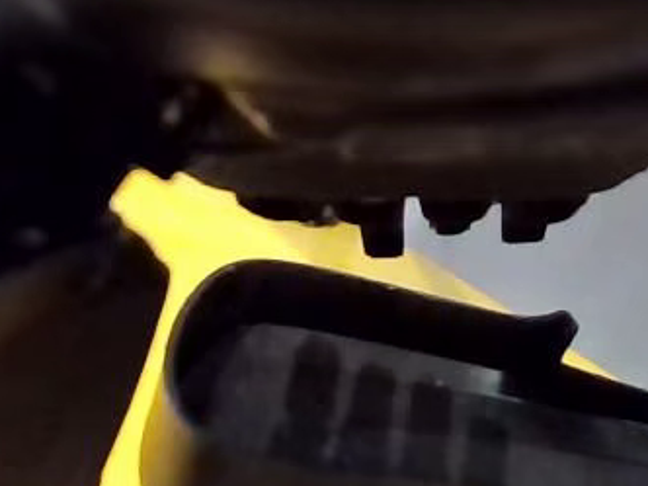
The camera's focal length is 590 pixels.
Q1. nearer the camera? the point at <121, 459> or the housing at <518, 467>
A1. Of the point at <121, 459> and the housing at <518, 467>, the lower depth value goes to the point at <121, 459>.

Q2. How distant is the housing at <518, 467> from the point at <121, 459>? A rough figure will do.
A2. distance from the point at <121, 459> to the housing at <518, 467> is roughly 5 in

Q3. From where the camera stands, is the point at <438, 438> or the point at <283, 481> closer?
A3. From the camera's viewpoint, the closer of the point at <438, 438> and the point at <283, 481> is the point at <283, 481>.

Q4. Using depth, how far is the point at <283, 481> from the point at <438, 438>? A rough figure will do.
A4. A straight line from the point at <283, 481> to the point at <438, 438> would be 3 in long.

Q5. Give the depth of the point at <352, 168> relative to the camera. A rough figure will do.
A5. Seen from the camera, the point at <352, 168> lies at a depth of 3 in.

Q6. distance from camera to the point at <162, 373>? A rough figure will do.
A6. Along the camera's viewing axis, the point at <162, 373> is 5 in out.

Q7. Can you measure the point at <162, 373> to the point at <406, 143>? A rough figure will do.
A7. As the crow flies, the point at <162, 373> to the point at <406, 143> is 4 in.

